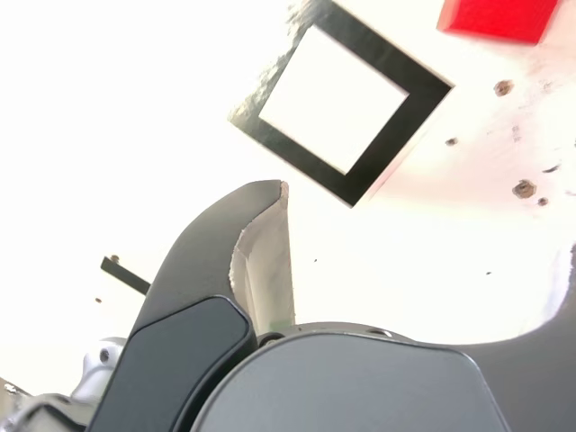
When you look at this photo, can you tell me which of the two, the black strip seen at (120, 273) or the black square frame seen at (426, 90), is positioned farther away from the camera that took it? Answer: the black strip
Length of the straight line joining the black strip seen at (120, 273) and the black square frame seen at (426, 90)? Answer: 292 mm
